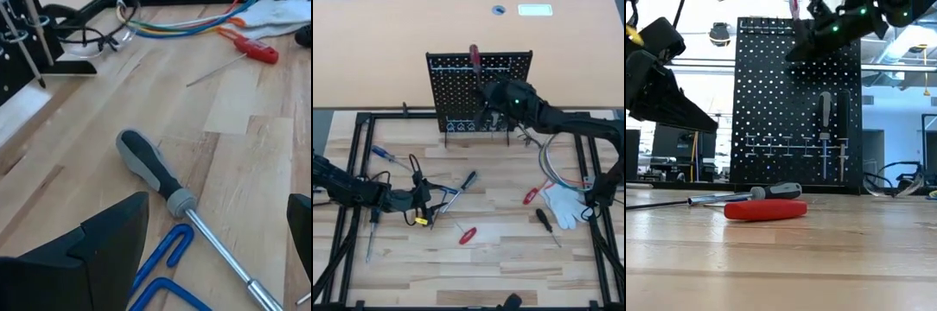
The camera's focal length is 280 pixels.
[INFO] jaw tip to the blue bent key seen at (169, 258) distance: 10.4 cm
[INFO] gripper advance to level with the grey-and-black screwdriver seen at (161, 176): 11.3 cm
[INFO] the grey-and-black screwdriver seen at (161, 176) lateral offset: left: 3.7 cm
